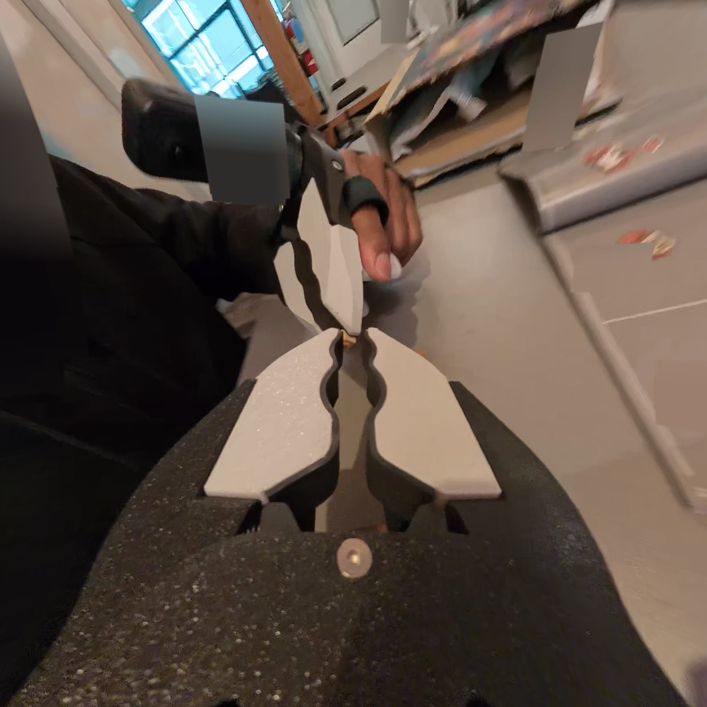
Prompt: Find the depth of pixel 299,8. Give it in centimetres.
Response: Roughly 442.0cm from the viewpoint.

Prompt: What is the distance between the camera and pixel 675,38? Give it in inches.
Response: 11.8in.

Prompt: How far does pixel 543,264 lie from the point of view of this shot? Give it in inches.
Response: Pixel 543,264 sits about 8.3in away.

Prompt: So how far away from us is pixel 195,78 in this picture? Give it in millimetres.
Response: It's about 4334mm away.

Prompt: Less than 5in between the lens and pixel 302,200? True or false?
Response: False.

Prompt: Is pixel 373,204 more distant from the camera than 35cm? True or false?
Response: False.

